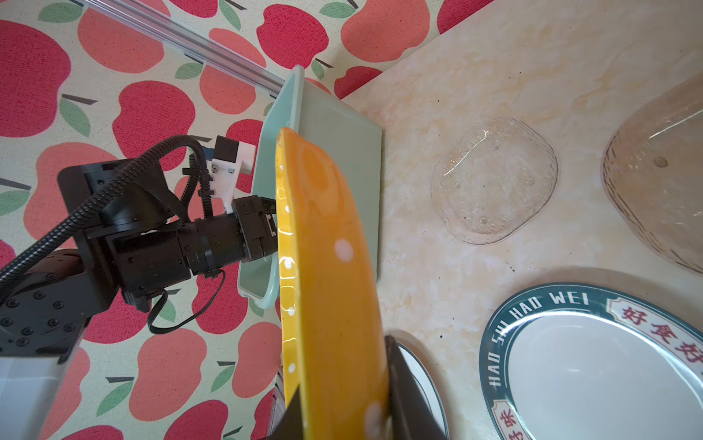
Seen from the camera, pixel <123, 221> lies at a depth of 8.7 inches.
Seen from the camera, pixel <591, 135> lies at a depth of 9.7 inches.
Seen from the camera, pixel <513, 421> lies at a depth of 9.7 inches.
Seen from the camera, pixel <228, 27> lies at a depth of 20.8 inches.
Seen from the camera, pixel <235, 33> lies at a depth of 21.4 inches.
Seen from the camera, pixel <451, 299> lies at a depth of 13.0 inches.
